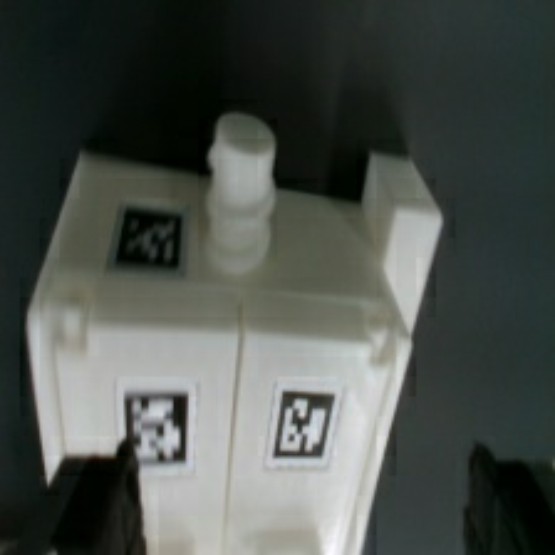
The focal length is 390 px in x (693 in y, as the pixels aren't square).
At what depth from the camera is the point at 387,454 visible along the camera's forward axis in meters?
0.245

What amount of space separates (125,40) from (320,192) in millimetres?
87

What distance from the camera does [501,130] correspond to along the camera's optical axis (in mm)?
182

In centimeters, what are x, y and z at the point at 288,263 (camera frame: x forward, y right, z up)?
(14.7, 0.3, 0.2)

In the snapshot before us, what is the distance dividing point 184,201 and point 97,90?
0.129ft

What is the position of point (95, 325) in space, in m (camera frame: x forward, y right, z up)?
(0.115, -0.054, -0.009)

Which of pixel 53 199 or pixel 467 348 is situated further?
pixel 467 348

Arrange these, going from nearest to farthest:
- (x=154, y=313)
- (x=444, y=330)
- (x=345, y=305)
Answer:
(x=154, y=313) < (x=345, y=305) < (x=444, y=330)

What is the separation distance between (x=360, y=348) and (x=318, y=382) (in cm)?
1.6

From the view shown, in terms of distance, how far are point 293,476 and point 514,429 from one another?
0.181 m

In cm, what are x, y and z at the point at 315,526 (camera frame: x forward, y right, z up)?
(16.5, 1.5, -6.0)

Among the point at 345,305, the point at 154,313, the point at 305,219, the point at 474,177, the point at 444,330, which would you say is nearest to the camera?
the point at 154,313

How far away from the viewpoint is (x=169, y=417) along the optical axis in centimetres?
13.1

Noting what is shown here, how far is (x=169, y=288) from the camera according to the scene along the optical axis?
127 millimetres

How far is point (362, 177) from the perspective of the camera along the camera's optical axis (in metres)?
0.179

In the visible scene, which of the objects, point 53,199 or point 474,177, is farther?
point 474,177

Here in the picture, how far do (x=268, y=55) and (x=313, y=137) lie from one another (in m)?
0.028

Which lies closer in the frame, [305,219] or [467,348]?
[305,219]

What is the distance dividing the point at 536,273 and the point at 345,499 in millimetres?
135

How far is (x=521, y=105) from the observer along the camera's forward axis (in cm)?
18.0

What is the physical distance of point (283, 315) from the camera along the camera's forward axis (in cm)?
13.1

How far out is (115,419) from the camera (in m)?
0.127

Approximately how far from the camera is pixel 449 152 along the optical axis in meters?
0.182
